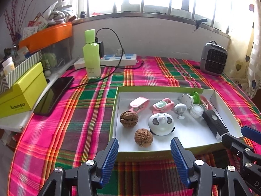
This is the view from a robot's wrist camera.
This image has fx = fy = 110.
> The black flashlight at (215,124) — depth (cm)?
18.9 centimetres
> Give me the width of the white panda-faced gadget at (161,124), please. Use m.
0.046 metres
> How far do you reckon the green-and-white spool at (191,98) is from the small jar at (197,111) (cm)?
2.9 centimetres
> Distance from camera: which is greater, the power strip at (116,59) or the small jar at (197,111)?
the power strip
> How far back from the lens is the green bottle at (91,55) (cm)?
27.6 centimetres
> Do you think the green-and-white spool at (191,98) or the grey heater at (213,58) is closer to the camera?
the green-and-white spool
